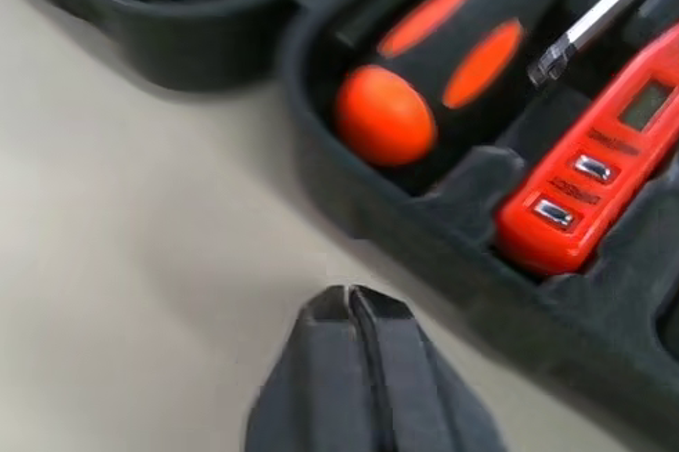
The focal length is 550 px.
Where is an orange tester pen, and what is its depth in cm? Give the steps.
Position in the image: (617, 138)
Endpoints: (600, 94), (669, 151)
Size in pixels = √((669 - 600)² + (151 - 94)²) = 89 px
Actual size ≈ 1.8 cm
Distance = focal length · actual size / size in pixels = 550 · 1.8 / 89 = 11.1 cm
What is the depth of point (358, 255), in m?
0.120
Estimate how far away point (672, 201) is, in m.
0.106
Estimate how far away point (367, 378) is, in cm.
6.6
